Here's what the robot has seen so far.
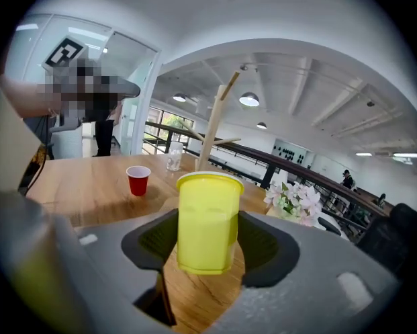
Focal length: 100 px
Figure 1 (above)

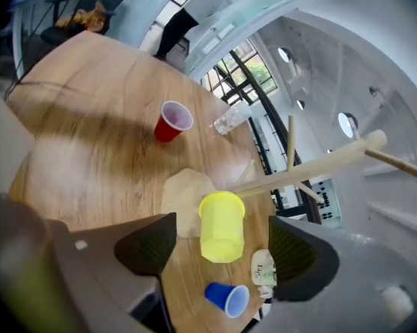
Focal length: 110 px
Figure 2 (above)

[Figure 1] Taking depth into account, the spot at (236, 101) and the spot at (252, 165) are 4.04 meters apart.
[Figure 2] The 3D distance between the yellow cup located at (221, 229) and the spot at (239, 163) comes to 0.40 meters.
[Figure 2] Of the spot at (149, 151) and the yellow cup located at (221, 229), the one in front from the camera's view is the yellow cup located at (221, 229).
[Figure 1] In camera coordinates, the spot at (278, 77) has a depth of 2.30 meters.
